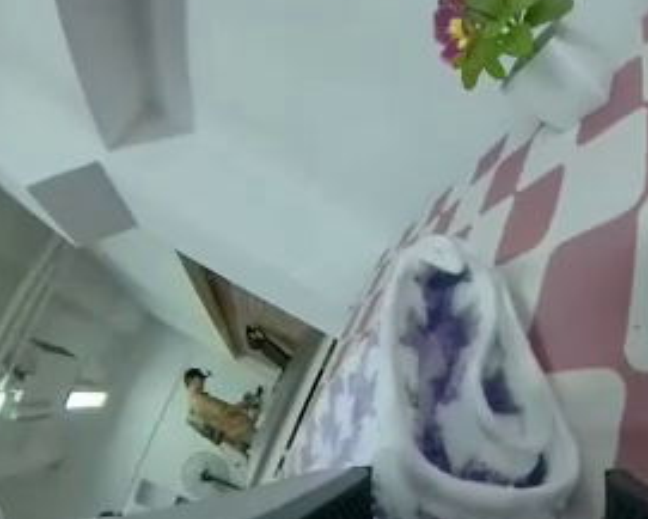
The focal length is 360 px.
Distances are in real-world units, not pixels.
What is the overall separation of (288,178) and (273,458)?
105.3 cm

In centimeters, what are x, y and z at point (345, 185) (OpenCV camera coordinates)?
(4.3, -16.4, 82.1)

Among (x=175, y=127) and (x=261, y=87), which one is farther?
(x=175, y=127)

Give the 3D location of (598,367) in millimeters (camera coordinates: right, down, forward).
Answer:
(102, 41, 106)

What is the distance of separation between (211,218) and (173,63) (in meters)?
0.354

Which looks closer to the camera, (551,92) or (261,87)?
(551,92)

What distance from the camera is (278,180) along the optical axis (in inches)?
37.51

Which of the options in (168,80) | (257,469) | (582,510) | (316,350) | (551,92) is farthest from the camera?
(316,350)

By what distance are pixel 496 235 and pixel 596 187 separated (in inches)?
4.36

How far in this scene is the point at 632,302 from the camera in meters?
0.104

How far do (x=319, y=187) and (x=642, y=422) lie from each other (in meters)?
0.850

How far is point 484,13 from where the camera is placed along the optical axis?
20.9cm

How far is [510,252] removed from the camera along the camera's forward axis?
234mm

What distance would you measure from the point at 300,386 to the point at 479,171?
4.150 feet

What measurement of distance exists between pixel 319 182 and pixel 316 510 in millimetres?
835

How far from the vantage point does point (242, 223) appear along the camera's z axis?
0.932 meters

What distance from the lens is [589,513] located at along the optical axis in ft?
0.252

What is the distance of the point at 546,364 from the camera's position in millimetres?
138

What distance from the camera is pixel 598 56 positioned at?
8.04 inches

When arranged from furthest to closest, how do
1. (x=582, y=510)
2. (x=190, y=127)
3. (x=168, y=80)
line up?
(x=190, y=127), (x=168, y=80), (x=582, y=510)

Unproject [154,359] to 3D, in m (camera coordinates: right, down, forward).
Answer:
(-2.630, 1.427, 5.618)

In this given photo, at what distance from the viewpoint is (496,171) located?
37.5 cm
